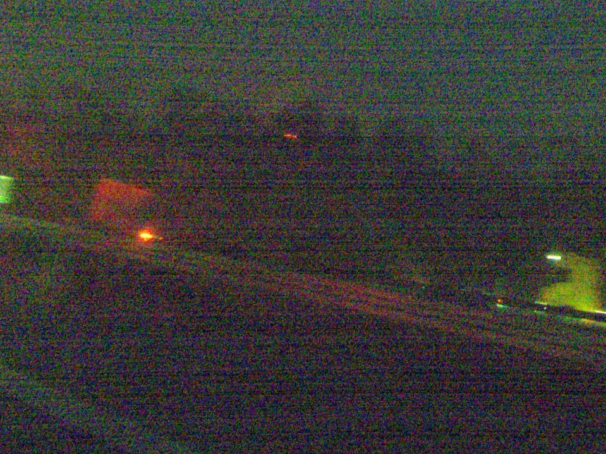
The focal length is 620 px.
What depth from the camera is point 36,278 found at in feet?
32.8

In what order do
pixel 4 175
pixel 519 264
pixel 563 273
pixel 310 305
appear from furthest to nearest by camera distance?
1. pixel 4 175
2. pixel 519 264
3. pixel 563 273
4. pixel 310 305

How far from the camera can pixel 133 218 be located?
53364 mm

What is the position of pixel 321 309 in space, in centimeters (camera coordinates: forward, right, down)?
(863, 28, 109)

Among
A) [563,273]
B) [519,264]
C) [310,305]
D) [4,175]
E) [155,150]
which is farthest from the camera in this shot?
[155,150]

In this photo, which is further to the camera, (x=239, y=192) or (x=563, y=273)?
(x=239, y=192)

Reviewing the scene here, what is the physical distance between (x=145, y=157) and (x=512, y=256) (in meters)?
32.2

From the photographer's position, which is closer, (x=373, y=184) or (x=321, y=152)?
(x=373, y=184)

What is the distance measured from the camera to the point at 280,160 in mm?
54680

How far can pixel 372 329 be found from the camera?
8432mm

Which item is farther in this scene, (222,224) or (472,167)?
(222,224)

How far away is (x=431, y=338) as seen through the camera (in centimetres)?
763

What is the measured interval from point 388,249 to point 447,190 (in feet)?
21.5

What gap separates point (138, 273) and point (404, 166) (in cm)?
3556

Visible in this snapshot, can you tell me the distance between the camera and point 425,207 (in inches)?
1810

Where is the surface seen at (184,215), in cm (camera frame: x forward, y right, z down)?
(5236, -914, -91)

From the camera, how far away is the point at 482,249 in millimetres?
46434

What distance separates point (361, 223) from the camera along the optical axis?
153 ft

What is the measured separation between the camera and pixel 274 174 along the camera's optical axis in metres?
53.7

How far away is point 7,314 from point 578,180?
1663 inches

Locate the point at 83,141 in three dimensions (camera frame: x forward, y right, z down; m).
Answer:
(58.56, -18.56, -7.15)

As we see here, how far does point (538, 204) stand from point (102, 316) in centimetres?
4514

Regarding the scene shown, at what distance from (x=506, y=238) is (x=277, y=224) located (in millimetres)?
18267
